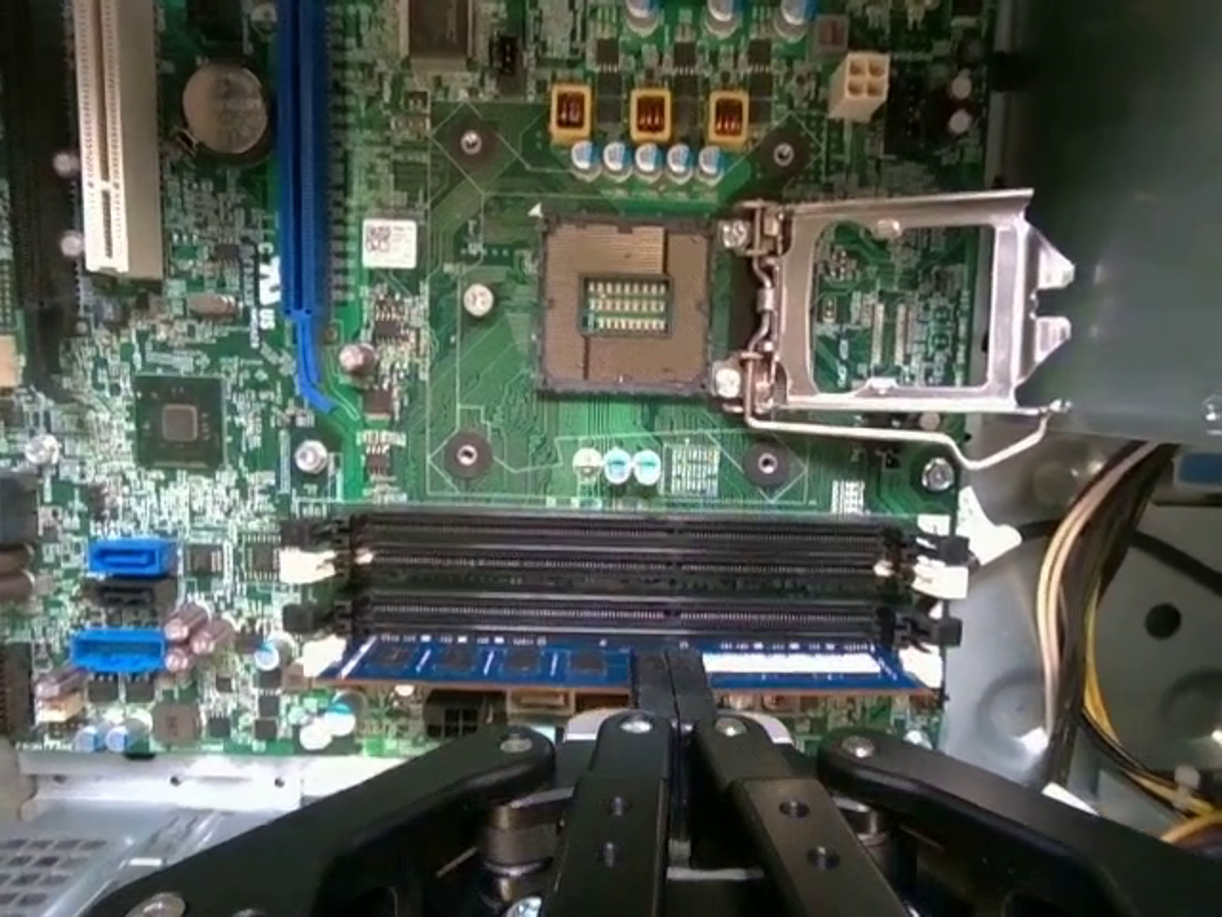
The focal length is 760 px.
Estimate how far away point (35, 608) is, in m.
0.19
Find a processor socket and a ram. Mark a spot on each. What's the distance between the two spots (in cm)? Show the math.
Processor socket: pixel (621, 308), depth ≈ 18.4 cm
Ram: pixel (480, 663), depth ≈ 17.6 cm
Gap across the image ≈ 9.1 cm
Depth gap = 18.4 - 17.6 = 0.8 cm
Total distance = √(gap across the image² + depth gap²) = √(9.1² + 0.8²) = 9.1 cm
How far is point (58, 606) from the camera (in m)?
0.19
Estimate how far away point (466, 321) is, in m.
0.18
